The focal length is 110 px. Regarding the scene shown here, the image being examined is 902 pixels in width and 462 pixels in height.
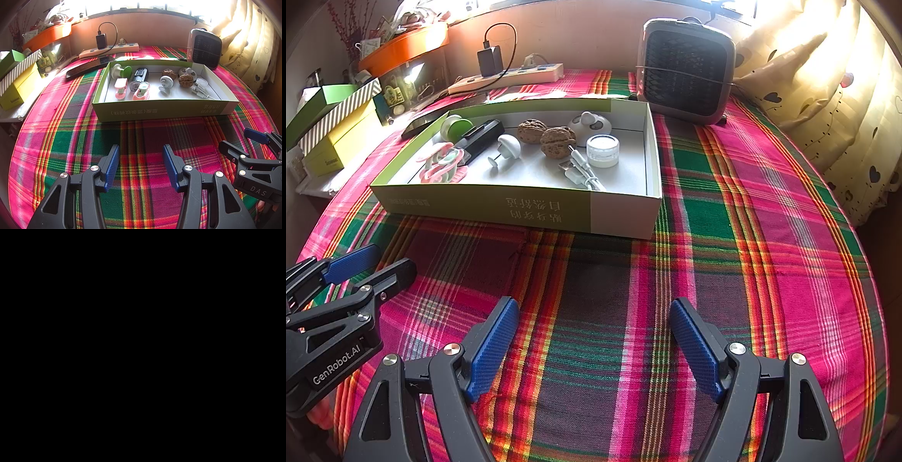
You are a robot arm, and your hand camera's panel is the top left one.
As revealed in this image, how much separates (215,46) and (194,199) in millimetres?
372

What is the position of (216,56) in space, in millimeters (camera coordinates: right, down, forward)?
(237, -198, 235)

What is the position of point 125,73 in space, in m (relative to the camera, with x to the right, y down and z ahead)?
(-0.030, -0.090, 0.194)

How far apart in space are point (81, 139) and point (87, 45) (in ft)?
1.88

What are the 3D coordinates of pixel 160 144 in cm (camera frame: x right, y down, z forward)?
(2.4, 3.0, 13.0)

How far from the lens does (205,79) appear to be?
0.750ft

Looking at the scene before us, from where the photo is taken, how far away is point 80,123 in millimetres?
150

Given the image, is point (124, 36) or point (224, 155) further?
point (124, 36)

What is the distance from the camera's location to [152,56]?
1.100ft

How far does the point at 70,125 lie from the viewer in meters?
0.15

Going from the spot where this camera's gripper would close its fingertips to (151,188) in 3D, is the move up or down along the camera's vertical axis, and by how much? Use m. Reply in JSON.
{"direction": "down", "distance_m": 0.037}

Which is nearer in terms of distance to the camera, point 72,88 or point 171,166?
point 171,166

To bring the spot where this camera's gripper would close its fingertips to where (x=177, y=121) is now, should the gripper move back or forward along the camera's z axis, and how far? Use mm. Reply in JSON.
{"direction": "forward", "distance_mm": 22}

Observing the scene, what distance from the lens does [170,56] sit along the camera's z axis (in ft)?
1.14

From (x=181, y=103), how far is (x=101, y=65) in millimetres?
252

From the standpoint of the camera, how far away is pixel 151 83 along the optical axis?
0.688ft

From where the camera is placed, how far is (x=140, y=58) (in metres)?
0.31

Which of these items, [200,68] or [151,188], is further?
[200,68]

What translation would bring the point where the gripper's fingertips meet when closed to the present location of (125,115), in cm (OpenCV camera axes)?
(-1.9, -4.0, 0.9)

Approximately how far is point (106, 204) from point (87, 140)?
0.09 m

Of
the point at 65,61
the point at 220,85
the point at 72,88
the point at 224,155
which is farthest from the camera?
the point at 65,61

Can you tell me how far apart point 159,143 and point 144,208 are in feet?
0.26

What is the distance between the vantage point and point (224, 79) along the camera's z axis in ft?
0.86

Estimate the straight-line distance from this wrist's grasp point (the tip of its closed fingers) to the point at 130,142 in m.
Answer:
0.01

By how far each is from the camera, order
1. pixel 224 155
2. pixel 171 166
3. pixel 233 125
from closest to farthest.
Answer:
1. pixel 171 166
2. pixel 224 155
3. pixel 233 125

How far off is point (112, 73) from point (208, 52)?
0.942 ft

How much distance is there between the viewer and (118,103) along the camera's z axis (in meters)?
0.12
